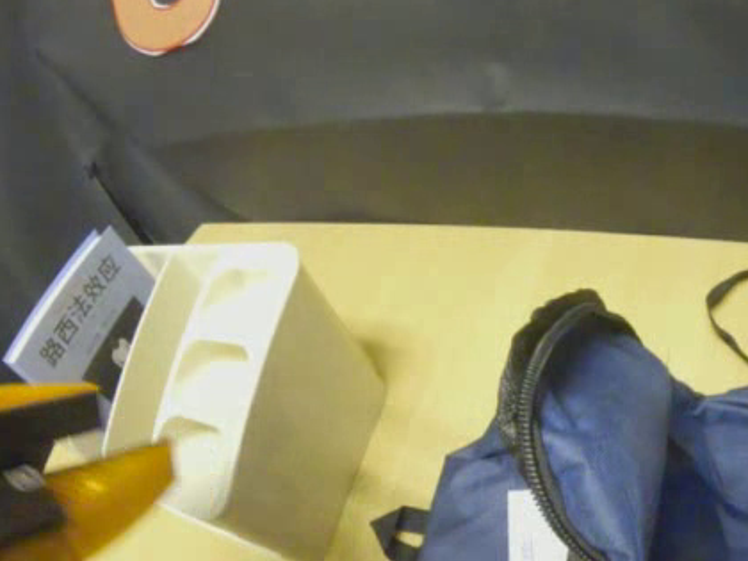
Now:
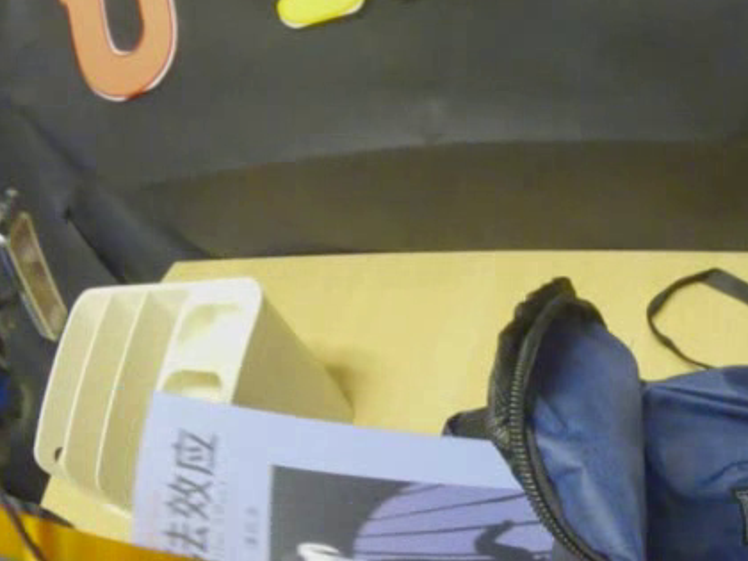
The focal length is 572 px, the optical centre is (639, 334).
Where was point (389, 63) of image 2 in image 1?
[450, 25]
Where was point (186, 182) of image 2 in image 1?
[221, 142]
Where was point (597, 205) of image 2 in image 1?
[662, 189]
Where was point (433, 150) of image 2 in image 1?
[492, 120]
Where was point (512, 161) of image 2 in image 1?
[576, 136]
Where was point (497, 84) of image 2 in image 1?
[569, 54]
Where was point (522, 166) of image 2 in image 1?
[587, 143]
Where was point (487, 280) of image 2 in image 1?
[537, 260]
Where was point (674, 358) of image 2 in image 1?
[732, 356]
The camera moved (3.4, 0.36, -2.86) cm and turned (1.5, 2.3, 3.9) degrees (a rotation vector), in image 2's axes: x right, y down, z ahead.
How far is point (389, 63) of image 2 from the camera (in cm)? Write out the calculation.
Same point in image 1: (450, 25)
Lens distortion: too large to triangulate
Estimated depth ~ 46.2 cm
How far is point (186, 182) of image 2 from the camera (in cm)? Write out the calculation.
Same point in image 1: (221, 142)
Lens distortion: too large to triangulate
Estimated depth ~ 58.2 cm
